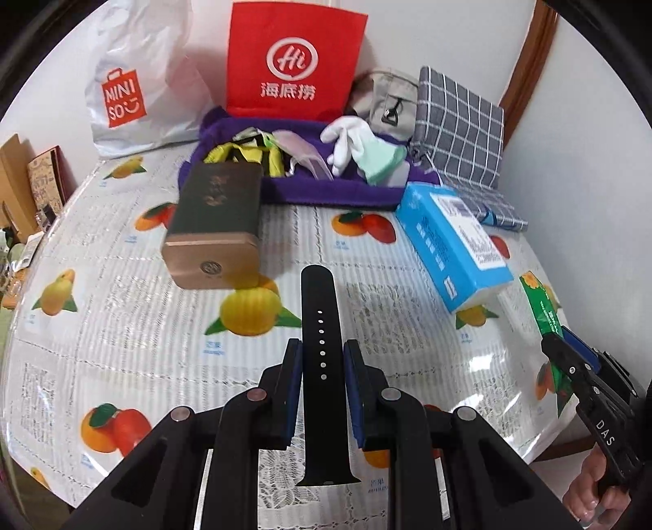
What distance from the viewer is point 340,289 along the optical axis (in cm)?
24.3

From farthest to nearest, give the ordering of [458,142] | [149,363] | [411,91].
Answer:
[458,142], [411,91], [149,363]

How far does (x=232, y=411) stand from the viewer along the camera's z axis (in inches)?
2.65

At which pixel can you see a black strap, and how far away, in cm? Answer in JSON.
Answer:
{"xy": [320, 326], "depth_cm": 12.9}

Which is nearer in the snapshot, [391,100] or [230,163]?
[230,163]

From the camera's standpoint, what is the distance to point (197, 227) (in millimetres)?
173

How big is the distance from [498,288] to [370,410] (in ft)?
0.79

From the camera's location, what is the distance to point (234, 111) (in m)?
0.37

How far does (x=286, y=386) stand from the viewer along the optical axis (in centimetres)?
8.5

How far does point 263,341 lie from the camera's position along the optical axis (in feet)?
0.65

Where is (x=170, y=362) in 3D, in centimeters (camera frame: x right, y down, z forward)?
(-12.3, 6.5, 17.0)

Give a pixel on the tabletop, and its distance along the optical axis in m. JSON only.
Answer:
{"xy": [122, 326], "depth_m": 0.173}

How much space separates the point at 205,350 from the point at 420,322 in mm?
203

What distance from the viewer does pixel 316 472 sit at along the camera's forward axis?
0.278 feet

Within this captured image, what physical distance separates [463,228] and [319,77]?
350mm

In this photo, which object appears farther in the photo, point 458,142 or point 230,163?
point 458,142

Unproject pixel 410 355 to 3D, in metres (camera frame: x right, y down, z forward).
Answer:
(0.081, 0.067, 0.215)

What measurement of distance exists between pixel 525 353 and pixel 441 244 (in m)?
0.20

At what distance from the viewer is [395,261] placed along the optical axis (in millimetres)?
281
